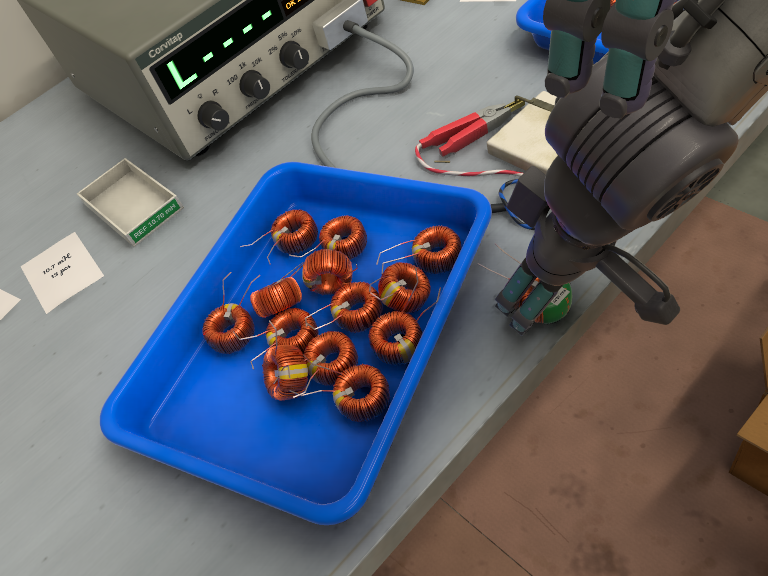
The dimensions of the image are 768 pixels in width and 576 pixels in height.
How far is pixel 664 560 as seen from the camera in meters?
1.002

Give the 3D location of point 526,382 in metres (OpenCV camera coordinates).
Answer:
(0.093, 0.062, 0.451)

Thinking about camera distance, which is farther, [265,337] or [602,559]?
[602,559]

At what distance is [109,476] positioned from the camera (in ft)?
1.535

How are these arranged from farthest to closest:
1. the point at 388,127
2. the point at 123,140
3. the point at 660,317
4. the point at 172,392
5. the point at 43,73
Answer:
the point at 43,73, the point at 123,140, the point at 388,127, the point at 172,392, the point at 660,317

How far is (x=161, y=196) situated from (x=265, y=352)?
22.1cm

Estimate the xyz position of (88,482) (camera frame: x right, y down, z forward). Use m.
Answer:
(-0.200, 0.132, 0.469)

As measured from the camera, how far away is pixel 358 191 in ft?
1.812

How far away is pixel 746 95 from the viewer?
0.268 metres

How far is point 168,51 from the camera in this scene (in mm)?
573

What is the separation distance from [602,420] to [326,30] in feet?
2.607

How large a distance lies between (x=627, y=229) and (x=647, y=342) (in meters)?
0.981

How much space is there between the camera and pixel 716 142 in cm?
27.5

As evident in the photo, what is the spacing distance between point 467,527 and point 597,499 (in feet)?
0.677

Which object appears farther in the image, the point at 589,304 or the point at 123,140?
the point at 123,140

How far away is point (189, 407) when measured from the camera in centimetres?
48.6

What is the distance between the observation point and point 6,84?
0.784m

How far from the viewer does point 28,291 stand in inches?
23.53

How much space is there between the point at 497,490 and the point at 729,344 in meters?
0.472

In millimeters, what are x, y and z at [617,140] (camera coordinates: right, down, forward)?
(97, -61, 287)

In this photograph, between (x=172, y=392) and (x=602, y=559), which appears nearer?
(x=172, y=392)

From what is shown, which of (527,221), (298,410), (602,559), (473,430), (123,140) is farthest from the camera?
(602,559)
